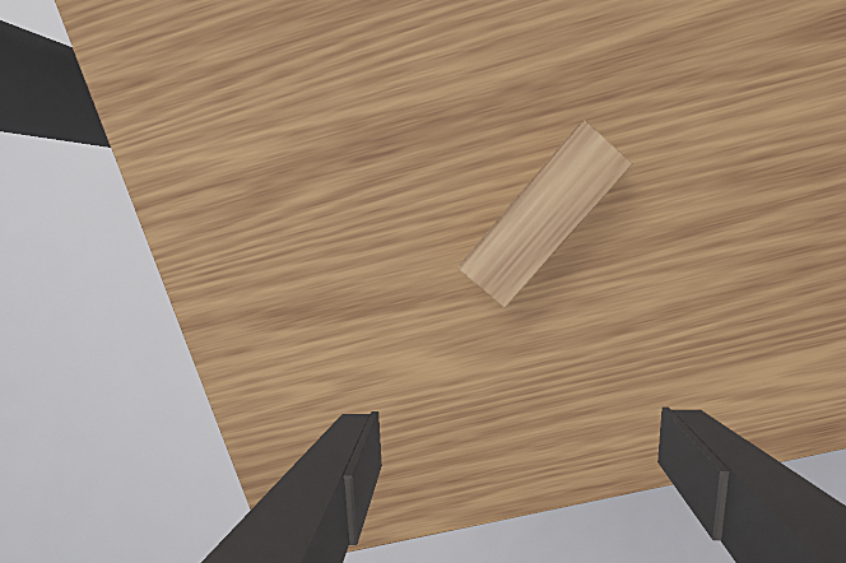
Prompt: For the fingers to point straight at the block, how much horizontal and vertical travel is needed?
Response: 0.031m right, then 0.045m up

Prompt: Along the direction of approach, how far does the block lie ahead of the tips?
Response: 0.177m

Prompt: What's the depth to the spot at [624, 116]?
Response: 0.291m

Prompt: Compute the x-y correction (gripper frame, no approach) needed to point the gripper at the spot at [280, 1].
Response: 0.120m left, then 0.163m up

